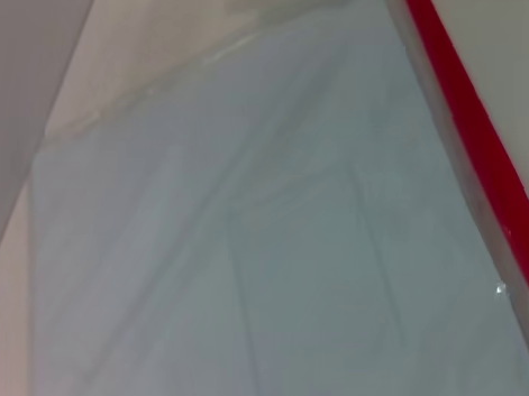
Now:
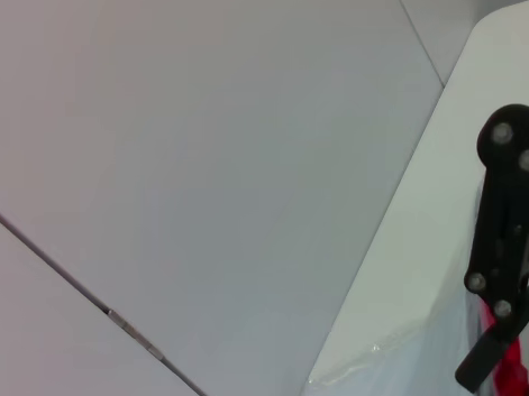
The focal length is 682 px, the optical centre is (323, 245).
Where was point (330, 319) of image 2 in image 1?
[35, 134]
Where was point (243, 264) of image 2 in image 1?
out of view
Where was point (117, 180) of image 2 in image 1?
out of view
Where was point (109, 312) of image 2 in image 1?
out of view
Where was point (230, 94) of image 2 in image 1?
out of view
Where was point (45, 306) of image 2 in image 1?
out of view
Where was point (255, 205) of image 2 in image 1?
out of view
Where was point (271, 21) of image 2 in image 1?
out of view
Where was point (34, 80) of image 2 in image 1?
out of view
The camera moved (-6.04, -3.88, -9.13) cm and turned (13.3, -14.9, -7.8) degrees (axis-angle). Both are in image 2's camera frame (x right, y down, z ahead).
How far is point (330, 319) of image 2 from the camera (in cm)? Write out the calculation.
Match in image 1: (35, 134)
Lens distortion: small
With the camera's turn undone = (35, 134) rotated by (-13.3, 14.9, 7.8) degrees = (236, 272)
Shift in x = 236 - 330 = -94 px
Pixels from centre = 236 - 323 = -87 px
Depth = (focal length × move right - pixels from centre × move ahead) / shift = (682 × (-6.04) - (-87) × (-9.13)) / (-94) = (-4119.28 - 794.31) / (-94) = -4913.59 / (-94) = 52.3 cm
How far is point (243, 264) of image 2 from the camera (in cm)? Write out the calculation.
Match in image 1: out of view, so can't triangulate
Depth by eye ≈ 46.4 cm
